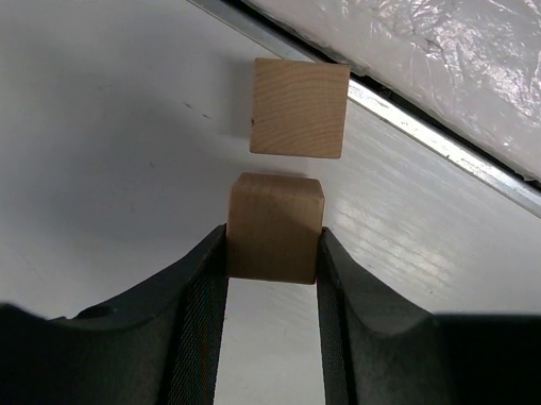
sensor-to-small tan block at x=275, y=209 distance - 133 millimetres
